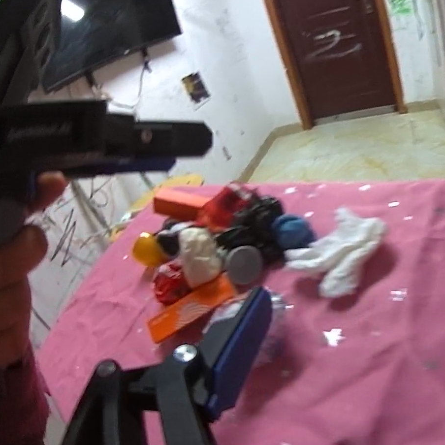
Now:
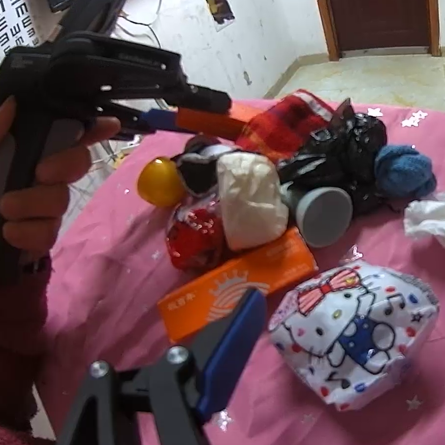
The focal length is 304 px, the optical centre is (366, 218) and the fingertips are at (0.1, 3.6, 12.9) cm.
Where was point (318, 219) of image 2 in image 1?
[239, 266]
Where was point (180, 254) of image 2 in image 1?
[161, 292]
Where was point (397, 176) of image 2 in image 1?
[286, 235]
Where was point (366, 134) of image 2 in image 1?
[267, 210]
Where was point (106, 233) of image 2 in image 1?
[110, 286]
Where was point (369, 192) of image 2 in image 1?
[272, 246]
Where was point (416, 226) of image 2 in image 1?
[289, 265]
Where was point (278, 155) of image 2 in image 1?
[219, 228]
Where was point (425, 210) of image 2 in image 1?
[295, 254]
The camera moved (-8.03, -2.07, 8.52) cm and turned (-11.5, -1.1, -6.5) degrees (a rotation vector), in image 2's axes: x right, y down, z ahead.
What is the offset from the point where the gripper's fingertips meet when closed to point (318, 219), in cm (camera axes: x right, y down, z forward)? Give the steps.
In image 1: (239, 266)
Lens distortion: too large to triangulate
Depth ≈ 16.1 cm
Right of the camera = (x − centre x) × depth ÷ focal length = (318 − 366) × 16.1 ÷ 304 = -2.5 cm
Down from the camera = (y − centre y) × depth ÷ focal length = (219 − 218) × 16.1 ÷ 304 = 0.1 cm
Offset = (right, down, depth) − fingertips = (-2.5, 0.1, 16.1) − (0.1, 3.6, 12.9) = (-2.6, -3.5, 3.2) cm
Between the fingers? no
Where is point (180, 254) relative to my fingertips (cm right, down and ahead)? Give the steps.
In image 1: (161, 292)
Lens distortion: too large to triangulate
Depth ≈ 15.2 cm
Right of the camera ≈ -10.8 cm
Down from the camera ≈ 2.1 cm
Offset = (right, down, depth) − fingertips = (-10.8, 2.1, 15.2) − (0.1, 3.6, 12.9) = (-10.9, -1.5, 2.3) cm
Between the fingers? no
